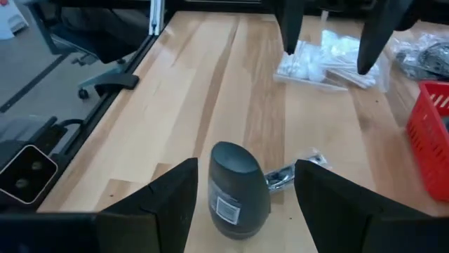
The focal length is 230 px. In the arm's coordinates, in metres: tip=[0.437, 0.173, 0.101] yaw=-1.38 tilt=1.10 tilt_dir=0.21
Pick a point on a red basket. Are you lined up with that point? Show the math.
Red basket: at (426, 128)
Going straight down, the gripper lands at: (245, 202)
Offset right in the picture: about 0.178 m
Offset up in the picture: about 0.084 m
Picture right, in the arm's axes = (cos(yaw), sin(yaw)) = (cos(-1.38), sin(-1.38)) = (0.190, -0.982)
Picture up, in the arm's axes = (-sin(yaw), cos(yaw)) = (0.982, 0.190)
Move = offset right * picture right + offset up * picture up = 0.178 * (0.190, -0.982) + 0.084 * (0.982, 0.190) = (0.116, -0.159) m
Target = tip + move = (0.437, 0.173) + (0.116, -0.159) = (0.553, 0.014) m
Length of the move = sqrt(0.116^2 + (-0.159)^2) = 0.197 m
Lined up (within 0.02 m)? 0.197 >= 0.02, so no
